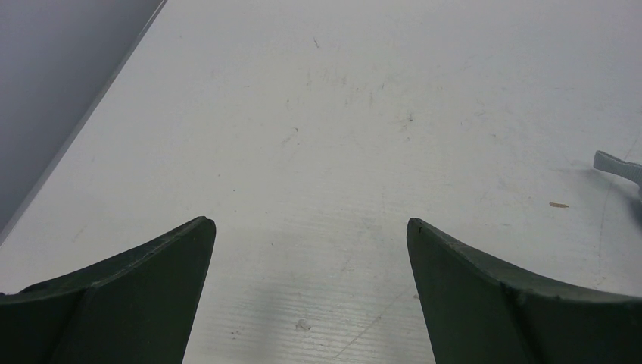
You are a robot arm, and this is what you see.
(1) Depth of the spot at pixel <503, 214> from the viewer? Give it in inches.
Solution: Somewhere near 9.0 in.
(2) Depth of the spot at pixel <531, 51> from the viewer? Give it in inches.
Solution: Somewhere near 12.4 in.
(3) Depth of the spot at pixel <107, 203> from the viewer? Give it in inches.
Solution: Somewhere near 9.9 in.
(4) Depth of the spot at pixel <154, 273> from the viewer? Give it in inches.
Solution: Somewhere near 3.9 in.
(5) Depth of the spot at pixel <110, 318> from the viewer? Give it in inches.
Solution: Somewhere near 3.1 in.
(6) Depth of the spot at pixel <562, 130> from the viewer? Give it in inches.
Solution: Somewhere near 10.4 in.
